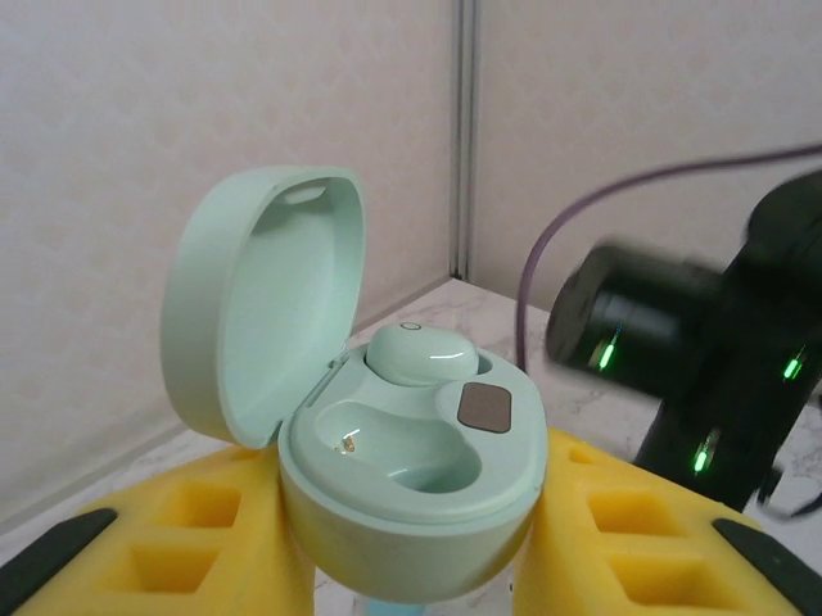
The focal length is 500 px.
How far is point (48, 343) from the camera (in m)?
0.494
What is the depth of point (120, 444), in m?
0.585
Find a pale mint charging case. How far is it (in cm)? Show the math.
Position in the image: (409, 501)
Edge pixels: (195, 213), (501, 568)
Size in pixels = √((501 − 195)² + (568 − 213)²) = 469 px
Real size ≈ 5.9 cm
Distance from the camera = focal length × real size ÷ size in pixels = 500 × 5.9 ÷ 469 = 6.3 cm
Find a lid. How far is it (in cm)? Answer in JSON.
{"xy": [266, 270], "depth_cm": 8.2}
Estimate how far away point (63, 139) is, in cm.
44.6
